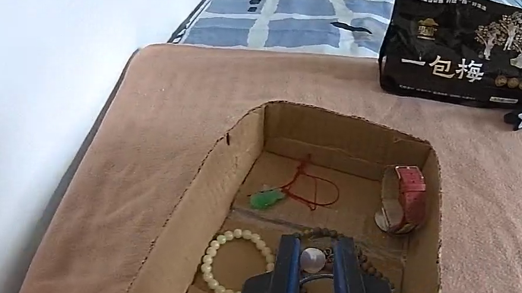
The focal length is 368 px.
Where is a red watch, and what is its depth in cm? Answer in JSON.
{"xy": [408, 190], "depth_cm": 27.0}
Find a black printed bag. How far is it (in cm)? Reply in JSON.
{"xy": [467, 60], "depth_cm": 43.2}
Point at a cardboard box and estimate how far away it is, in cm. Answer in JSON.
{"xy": [218, 166], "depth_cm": 28.7}
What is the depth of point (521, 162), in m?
0.401
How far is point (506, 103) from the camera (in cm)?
46.8
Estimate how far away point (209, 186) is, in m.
0.276
